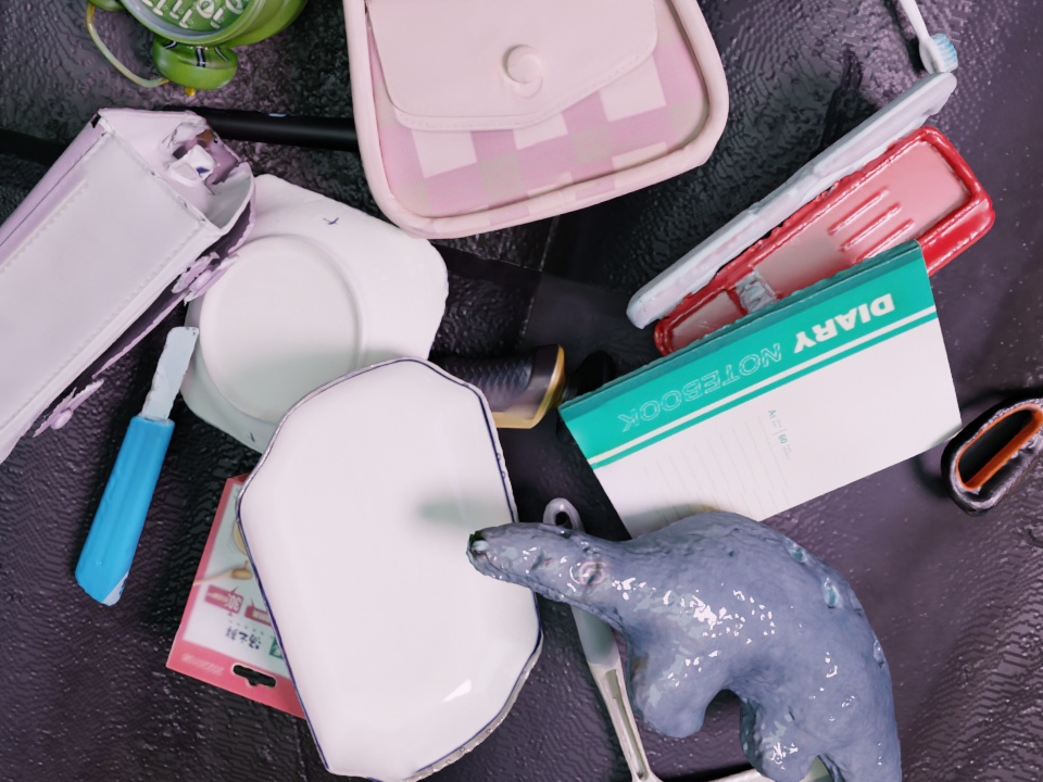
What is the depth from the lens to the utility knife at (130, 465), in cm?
63.2
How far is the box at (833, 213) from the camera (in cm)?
55.2
